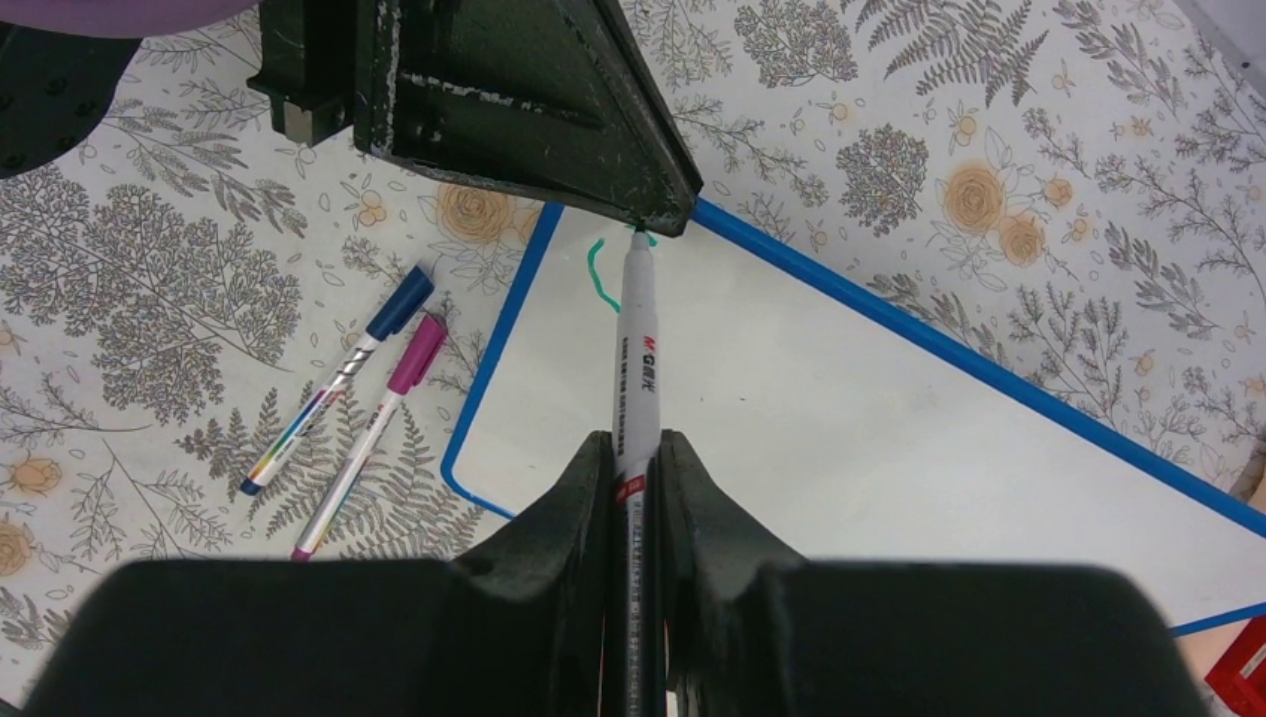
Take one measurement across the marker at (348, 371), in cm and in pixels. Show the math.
Real span: about 14.0 cm
Edge pixels: (250, 495), (425, 275)
Span in pixels = sqrt((425 - 250)^2 + (495 - 275)^2) = 281 px
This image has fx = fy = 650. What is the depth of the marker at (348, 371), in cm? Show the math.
Depth = focal length * real span / span in pixels = 650 * 14.0 / 281 = 32.4 cm
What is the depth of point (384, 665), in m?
0.031
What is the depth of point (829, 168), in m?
0.366
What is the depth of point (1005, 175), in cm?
38.4
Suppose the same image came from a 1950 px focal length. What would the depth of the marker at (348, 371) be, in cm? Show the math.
Depth = focal length * real span / span in pixels = 1950 * 14.0 / 281 = 97.2 cm
